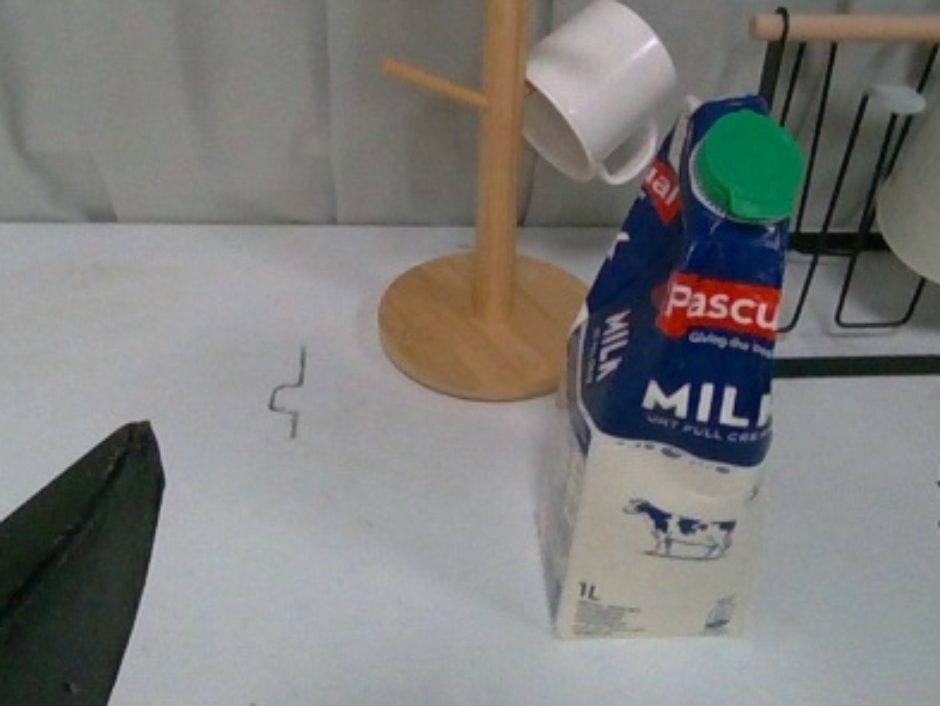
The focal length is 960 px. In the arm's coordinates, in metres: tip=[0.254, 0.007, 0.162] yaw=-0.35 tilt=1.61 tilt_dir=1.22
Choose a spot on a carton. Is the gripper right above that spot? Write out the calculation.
Carton: pixel (675, 386)
Going straight down, the gripper lands: below the picture
Offset right in the picture ≈ 0.065 m
Offset up in the picture ≈ 0.157 m
Picture right, in the arm's axes = (cos(yaw), sin(yaw)) = (cos(-0.35), sin(-0.35)) = (0.939, -0.343)
Picture up, in the arm's axes = (-sin(yaw), cos(yaw)) = (0.343, 0.939)
Move = offset right * picture right + offset up * picture up = 0.065 * (0.939, -0.343) + 0.157 * (0.343, 0.939) = (0.115, 0.125) m
Target = tip + move = (0.254, 0.007) + (0.115, 0.125) = (0.369, 0.132) m
Distance to move = sqrt(0.115^2 + 0.125^2) = 0.170 m
Lined up (within 0.02 m)? 0.170 >= 0.02, so no
